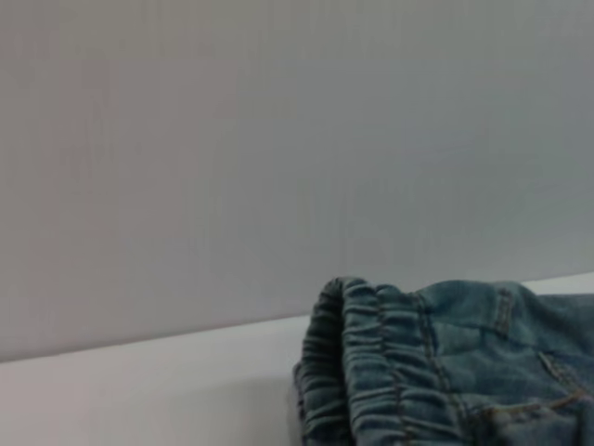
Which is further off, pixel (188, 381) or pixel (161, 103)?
pixel (188, 381)
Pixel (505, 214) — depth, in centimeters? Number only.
38.3
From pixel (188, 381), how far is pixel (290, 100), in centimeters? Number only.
16.8
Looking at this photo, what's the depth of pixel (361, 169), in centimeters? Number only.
33.2
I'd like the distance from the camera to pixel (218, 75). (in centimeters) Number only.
28.1
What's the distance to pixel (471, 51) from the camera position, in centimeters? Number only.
31.4
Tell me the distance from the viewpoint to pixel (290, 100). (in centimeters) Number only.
29.8
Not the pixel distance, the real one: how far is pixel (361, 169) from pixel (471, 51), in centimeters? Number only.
8.7
